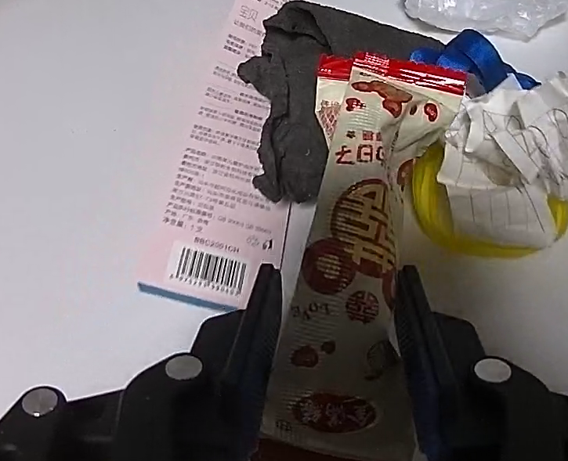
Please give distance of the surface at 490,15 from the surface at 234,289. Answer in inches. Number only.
8.5

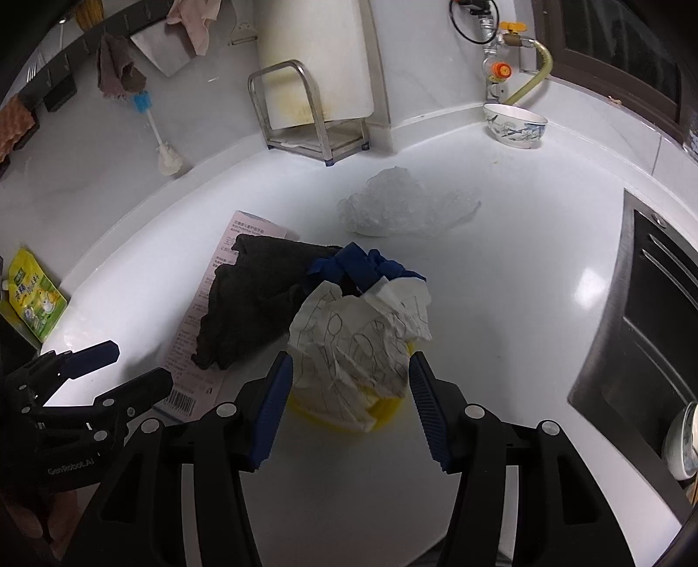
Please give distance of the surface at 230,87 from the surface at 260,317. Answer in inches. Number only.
18.2

